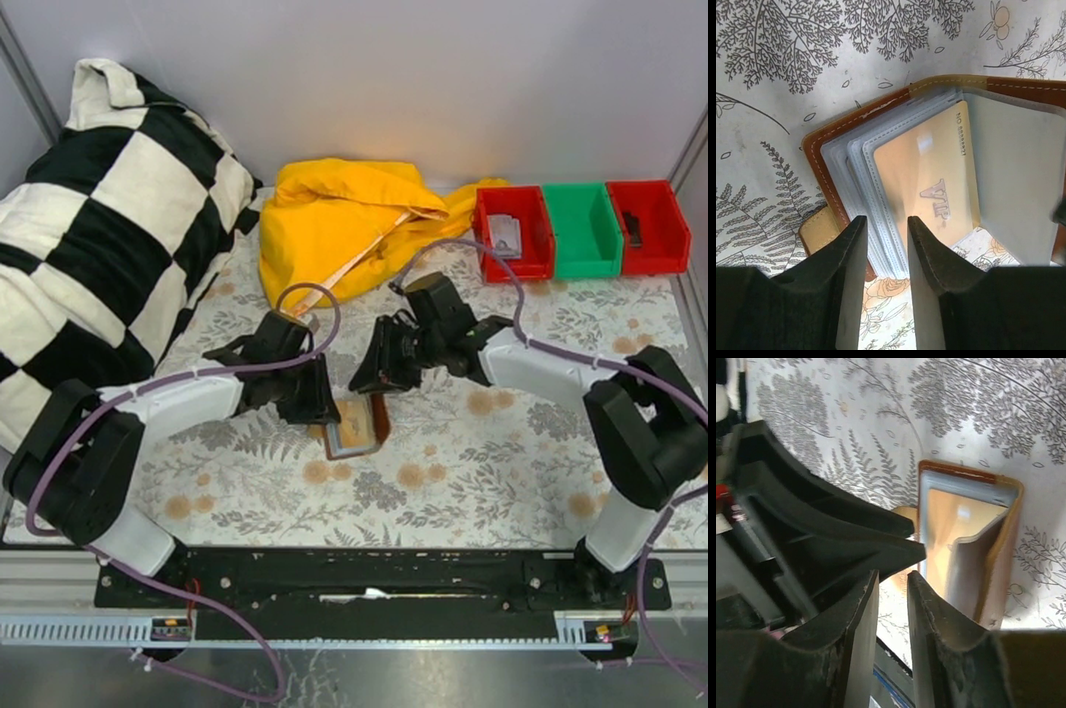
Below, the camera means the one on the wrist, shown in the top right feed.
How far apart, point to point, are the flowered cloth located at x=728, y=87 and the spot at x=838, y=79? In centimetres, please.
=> 4.3 centimetres.
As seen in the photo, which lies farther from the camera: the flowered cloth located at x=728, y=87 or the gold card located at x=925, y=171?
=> The gold card.
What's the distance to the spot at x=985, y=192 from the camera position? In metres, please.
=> 0.180 metres.
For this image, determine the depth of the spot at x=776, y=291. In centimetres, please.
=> 4.0 centimetres.
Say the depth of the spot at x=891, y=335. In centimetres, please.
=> 23.7 centimetres.
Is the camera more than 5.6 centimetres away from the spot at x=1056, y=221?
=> Yes.
